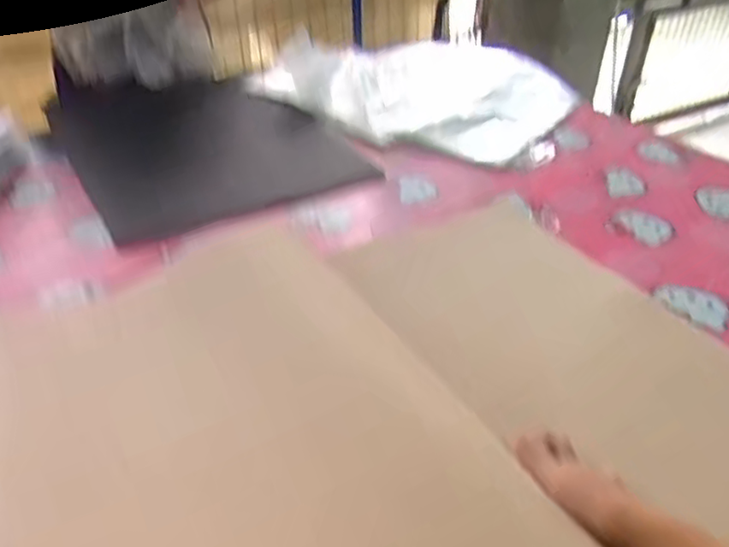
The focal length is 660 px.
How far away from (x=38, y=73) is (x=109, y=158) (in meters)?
0.58

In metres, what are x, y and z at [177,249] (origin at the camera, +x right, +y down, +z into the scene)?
(-0.223, -0.029, 0.780)

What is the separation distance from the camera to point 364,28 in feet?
7.01

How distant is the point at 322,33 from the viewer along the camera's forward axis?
79.28 inches

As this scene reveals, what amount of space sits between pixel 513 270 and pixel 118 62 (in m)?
0.89

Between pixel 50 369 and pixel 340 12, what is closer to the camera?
pixel 50 369

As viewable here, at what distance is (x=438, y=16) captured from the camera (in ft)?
7.31

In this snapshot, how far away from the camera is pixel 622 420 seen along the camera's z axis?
1.802 ft

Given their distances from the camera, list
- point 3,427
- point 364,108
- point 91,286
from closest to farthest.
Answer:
point 3,427 < point 91,286 < point 364,108

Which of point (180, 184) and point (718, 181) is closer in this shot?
point (718, 181)

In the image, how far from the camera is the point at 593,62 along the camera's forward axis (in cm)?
235.9

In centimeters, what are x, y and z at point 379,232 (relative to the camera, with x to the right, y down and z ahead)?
(1.9, -5.3, 85.3)

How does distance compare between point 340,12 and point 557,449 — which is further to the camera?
point 340,12

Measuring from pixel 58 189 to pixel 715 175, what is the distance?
961 mm

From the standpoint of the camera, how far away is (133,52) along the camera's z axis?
1.18 m

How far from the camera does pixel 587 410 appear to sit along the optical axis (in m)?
0.57

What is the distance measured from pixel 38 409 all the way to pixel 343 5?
1.76m

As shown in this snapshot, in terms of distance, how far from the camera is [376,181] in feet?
3.09

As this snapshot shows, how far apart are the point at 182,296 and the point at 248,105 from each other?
0.65 meters

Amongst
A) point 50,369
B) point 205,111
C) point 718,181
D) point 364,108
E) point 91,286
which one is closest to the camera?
point 50,369

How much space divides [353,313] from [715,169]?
70.0 centimetres

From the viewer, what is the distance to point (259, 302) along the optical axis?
631mm

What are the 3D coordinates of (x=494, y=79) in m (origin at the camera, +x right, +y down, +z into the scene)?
(0.249, -0.370, 1.251)
